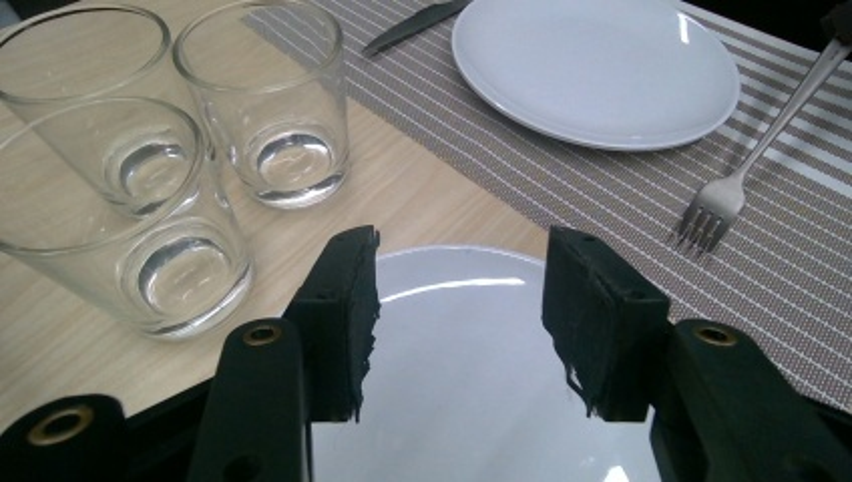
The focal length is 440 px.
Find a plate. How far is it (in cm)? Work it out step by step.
Position in the image: (607, 73)
Endpoints: (463, 75), (738, 75)
Size in pixels = 738 - 463 = 275 px
Real size ≈ 19.3 cm
Distance = focal length × real size / size in pixels = 440 × 19.3 / 275 = 30.9 cm
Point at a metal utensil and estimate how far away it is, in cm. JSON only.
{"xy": [424, 23], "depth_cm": 35.0}
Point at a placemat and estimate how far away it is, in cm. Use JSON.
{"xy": [770, 286], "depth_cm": 22.8}
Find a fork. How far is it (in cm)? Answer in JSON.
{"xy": [712, 215], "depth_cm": 25.2}
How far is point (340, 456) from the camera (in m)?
0.171
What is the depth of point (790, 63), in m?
0.342
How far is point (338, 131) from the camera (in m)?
0.224
